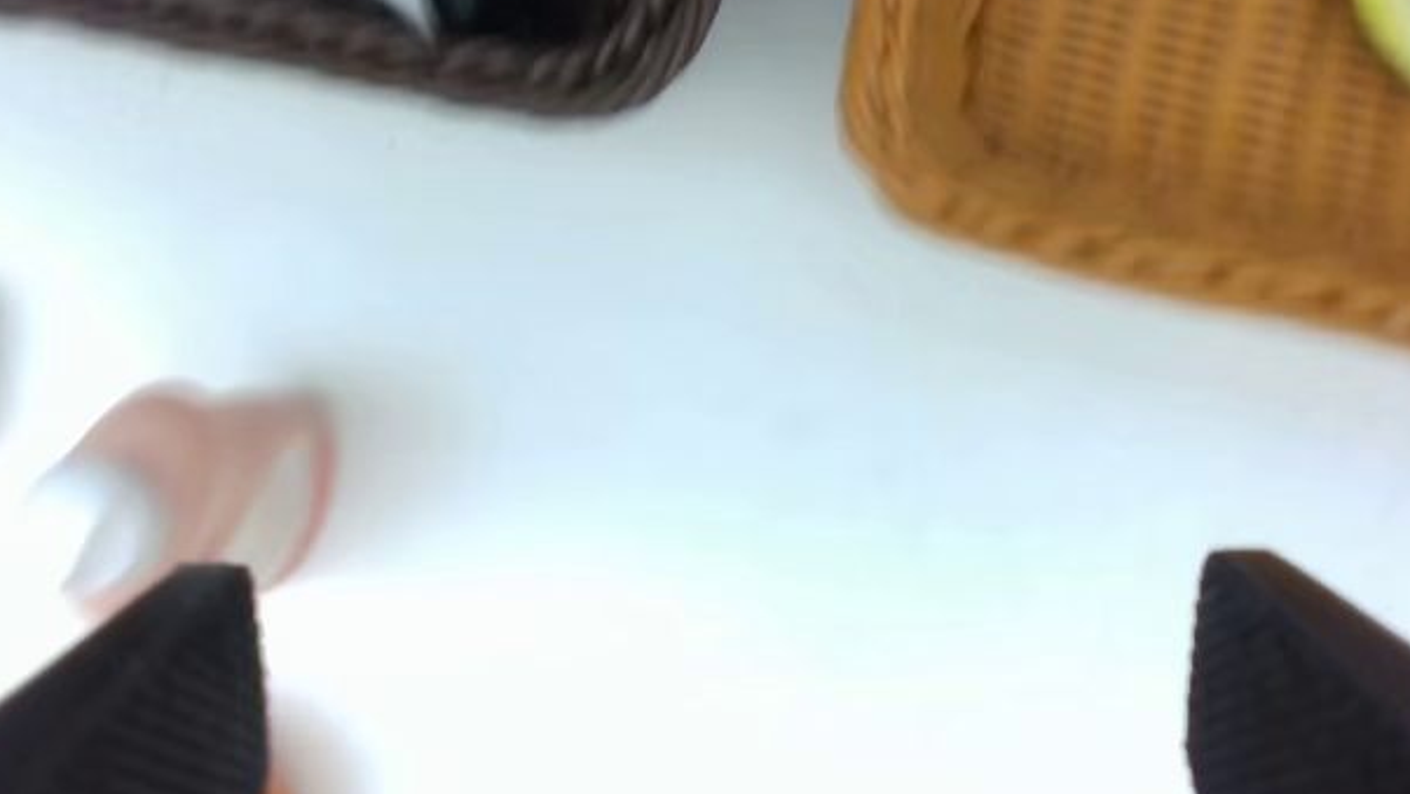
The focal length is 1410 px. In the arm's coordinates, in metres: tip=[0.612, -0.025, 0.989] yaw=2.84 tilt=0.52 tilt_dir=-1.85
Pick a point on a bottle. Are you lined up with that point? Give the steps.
Bottle: pixel (186, 474)
Going straight down, the gripper lands at: (712, 507)
Error right in the image: about -0.110 m
Error up in the image: about 0.012 m
Image right, in the arm's axes = (cos(yaw), sin(yaw)) = (cos(2.84), sin(2.84)) = (-0.955, 0.297)
Image up, in the arm's axes = (-sin(yaw), cos(yaw)) = (-0.297, -0.955)
Move = error right * image right + error up * image up = -0.110 * (-0.955, 0.297) + 0.012 * (-0.297, -0.955) = (0.101, -0.044) m
Target = tip + move = (0.612, -0.025) + (0.101, -0.044) = (0.713, -0.069) m
Distance to move = sqrt(0.101^2 + (-0.044)^2) = 0.110 m
Lined up (within 0.02 m)? 0.110 >= 0.02, so no
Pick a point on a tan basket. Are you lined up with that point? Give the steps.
Tan basket: pixel (1113, 76)
Going straight down, the gripper lands at: (712, 507)
Error right in the image: about 0.108 m
Error up in the image: about 0.113 m
Image right, in the arm's axes = (cos(yaw), sin(yaw)) = (cos(2.84), sin(2.84)) = (-0.955, 0.297)
Image up, in the arm's axes = (-sin(yaw), cos(yaw)) = (-0.297, -0.955)
Move = error right * image right + error up * image up = 0.108 * (-0.955, 0.297) + 0.113 * (-0.297, -0.955) = (-0.137, -0.076) m
Target = tip + move = (0.612, -0.025) + (-0.137, -0.076) = (0.475, -0.101) m
Distance to move = sqrt((-0.137)^2 + (-0.076)^2) = 0.157 m
Lined up (within 0.02 m)? 0.157 >= 0.02, so no
